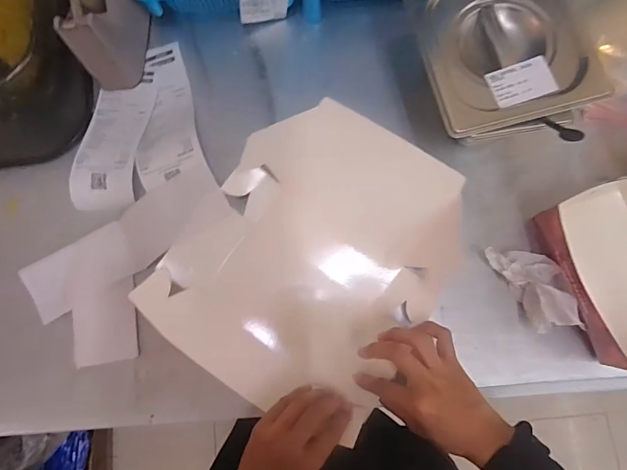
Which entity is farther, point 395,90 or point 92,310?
point 395,90

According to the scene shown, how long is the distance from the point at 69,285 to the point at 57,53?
0.954ft

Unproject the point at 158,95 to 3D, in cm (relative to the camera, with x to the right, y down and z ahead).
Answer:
(-19.9, -17.9, 50.2)

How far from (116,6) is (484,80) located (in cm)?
42.8

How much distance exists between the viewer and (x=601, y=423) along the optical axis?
1.210m

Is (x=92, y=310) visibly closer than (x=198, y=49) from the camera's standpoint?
Yes

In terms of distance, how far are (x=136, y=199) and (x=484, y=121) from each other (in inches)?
15.27

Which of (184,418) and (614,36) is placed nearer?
(184,418)

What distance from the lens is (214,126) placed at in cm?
49.2

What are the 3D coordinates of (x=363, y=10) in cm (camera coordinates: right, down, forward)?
(6.6, -30.1, 52.8)

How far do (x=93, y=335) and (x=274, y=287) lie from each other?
0.705ft

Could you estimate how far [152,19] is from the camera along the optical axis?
525 mm

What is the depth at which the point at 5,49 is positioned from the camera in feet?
1.585

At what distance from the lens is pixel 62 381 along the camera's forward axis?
1.460ft

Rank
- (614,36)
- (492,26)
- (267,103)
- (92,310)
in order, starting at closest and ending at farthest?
(492,26) → (92,310) → (267,103) → (614,36)

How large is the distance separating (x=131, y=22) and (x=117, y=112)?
11.2 centimetres

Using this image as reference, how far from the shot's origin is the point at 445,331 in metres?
0.398

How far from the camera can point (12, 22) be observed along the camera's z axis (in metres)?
0.491

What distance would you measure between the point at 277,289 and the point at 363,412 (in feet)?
0.538

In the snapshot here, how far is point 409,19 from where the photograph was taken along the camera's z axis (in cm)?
50.6

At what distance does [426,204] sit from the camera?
0.427m

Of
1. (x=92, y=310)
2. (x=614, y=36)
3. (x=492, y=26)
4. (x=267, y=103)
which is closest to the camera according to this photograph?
(x=492, y=26)

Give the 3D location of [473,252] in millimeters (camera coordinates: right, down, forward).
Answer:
(186, 20, 462)
